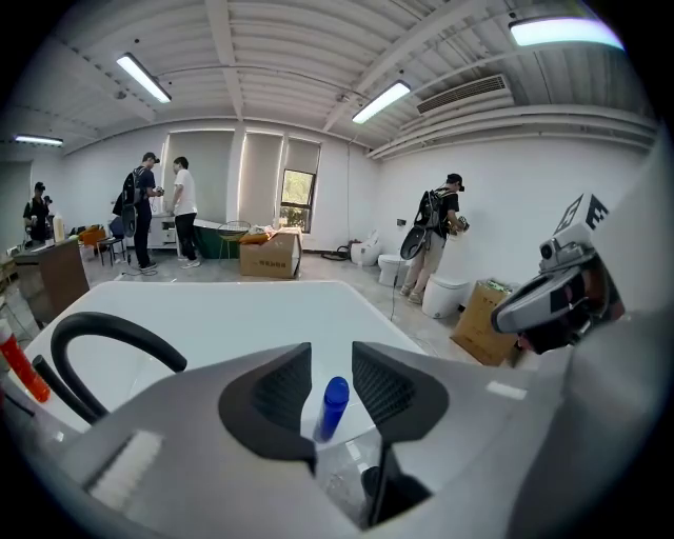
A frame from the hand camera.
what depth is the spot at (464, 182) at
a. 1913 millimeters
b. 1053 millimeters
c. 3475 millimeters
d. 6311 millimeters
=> a
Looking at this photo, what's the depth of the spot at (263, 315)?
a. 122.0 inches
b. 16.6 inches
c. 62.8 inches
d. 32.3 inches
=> d
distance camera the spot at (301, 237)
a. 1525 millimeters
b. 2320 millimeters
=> b
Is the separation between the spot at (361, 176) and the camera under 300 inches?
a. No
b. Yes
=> b
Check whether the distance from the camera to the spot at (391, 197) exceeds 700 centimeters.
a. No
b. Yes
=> a
